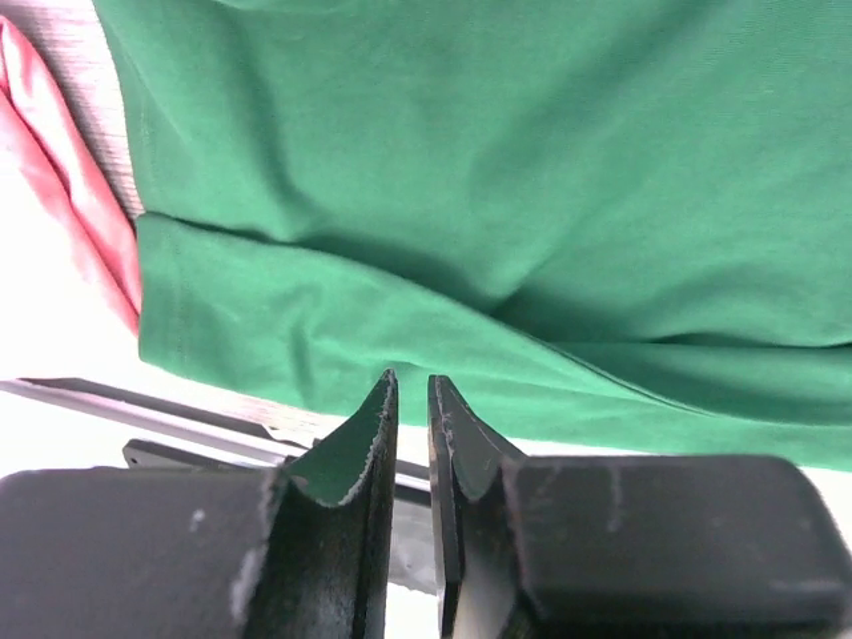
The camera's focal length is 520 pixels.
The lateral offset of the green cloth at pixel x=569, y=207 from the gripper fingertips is six centimetres right.
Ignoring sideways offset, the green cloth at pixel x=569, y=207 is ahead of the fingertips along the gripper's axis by seven centimetres.
